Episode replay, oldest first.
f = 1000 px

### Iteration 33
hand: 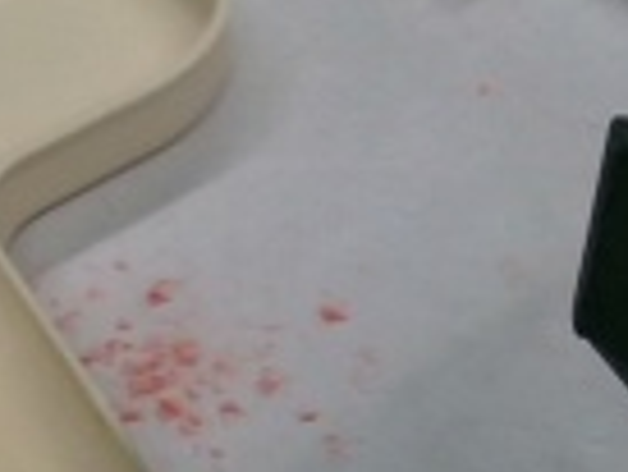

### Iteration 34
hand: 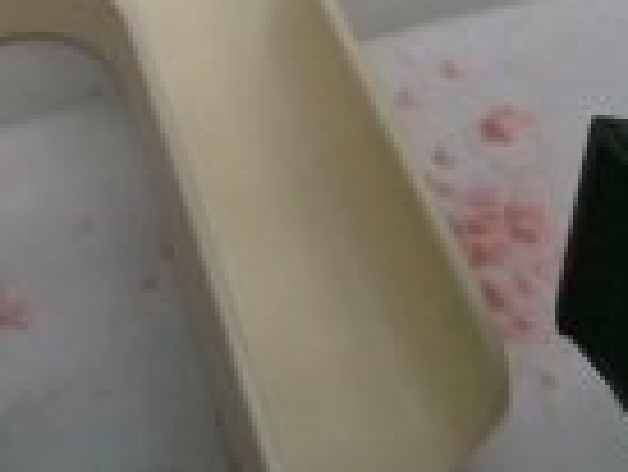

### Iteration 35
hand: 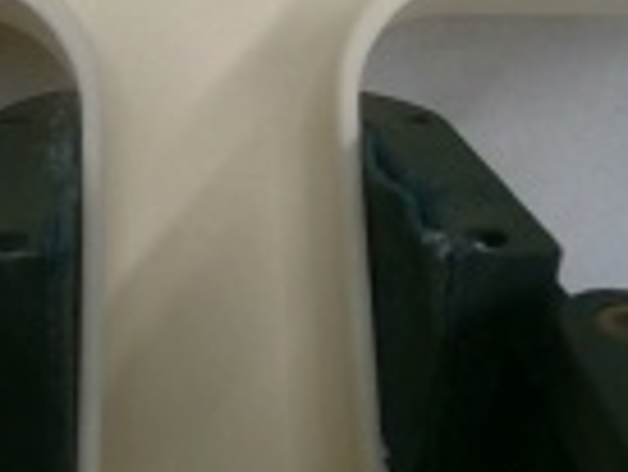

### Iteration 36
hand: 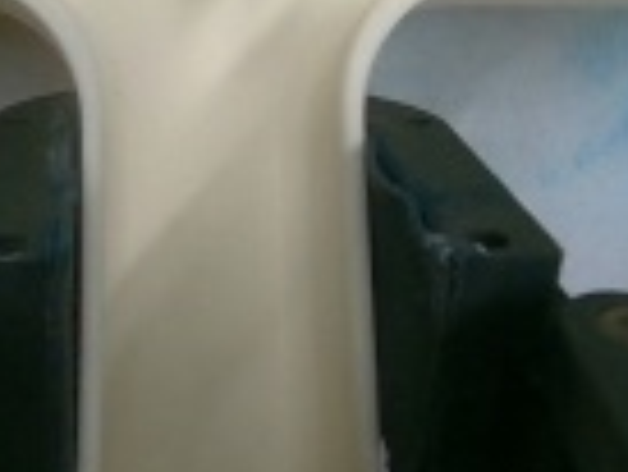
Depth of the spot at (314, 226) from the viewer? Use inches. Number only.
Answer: 3.7
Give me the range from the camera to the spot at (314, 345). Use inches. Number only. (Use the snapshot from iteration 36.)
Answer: 3.7
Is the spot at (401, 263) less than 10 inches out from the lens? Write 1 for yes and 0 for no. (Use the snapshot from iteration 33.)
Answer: 1
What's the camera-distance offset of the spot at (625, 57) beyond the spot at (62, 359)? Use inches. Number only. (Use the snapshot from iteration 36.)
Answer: 2.2
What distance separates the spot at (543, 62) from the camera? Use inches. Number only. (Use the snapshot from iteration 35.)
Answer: 5.0
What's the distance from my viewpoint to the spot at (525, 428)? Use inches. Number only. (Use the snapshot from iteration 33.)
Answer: 6.5
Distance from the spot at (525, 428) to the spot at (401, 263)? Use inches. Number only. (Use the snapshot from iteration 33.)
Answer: 1.5
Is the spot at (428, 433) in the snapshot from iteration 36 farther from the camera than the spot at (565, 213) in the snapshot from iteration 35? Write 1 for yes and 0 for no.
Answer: 0
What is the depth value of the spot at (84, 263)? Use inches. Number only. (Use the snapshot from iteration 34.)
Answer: 4.9
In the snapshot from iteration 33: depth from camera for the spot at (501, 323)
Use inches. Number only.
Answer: 7.1
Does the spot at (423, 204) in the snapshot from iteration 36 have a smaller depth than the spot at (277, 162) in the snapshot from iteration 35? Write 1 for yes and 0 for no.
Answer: 1
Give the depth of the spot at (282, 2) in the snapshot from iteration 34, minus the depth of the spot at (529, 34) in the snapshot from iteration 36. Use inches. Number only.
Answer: 0.9
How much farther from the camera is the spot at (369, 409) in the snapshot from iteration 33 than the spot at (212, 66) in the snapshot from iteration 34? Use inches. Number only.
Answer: 1.3
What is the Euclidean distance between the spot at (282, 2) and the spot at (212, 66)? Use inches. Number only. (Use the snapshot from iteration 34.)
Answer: 0.6
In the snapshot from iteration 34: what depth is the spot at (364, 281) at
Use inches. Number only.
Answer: 5.0
